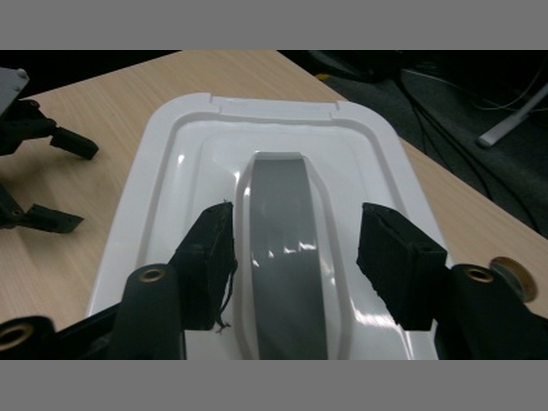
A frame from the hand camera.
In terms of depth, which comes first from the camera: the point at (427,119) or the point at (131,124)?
point at (131,124)
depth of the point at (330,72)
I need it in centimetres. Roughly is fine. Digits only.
159
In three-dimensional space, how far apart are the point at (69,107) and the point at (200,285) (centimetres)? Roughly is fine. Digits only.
41
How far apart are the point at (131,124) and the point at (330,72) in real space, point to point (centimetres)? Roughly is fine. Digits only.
149
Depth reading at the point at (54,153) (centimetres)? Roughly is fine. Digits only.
32
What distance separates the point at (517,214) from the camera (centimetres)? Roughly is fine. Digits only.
116
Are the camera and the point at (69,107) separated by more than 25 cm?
Yep.
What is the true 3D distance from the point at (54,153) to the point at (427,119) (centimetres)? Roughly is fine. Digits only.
159
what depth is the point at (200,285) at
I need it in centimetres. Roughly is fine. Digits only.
7
